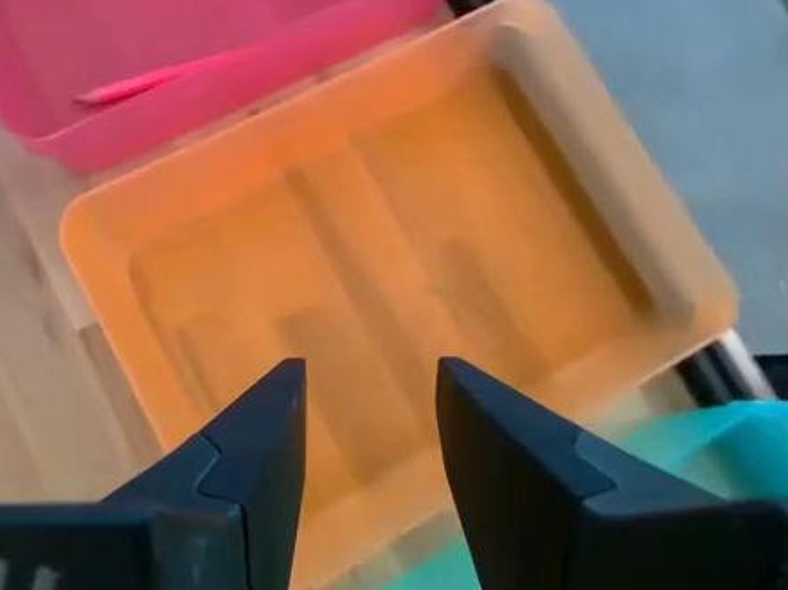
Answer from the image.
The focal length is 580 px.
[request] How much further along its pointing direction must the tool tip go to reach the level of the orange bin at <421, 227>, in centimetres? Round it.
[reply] 22 centimetres
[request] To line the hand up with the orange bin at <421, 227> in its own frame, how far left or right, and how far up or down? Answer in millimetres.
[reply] Right 43 millimetres, down 30 millimetres
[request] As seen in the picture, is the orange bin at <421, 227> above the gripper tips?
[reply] Yes
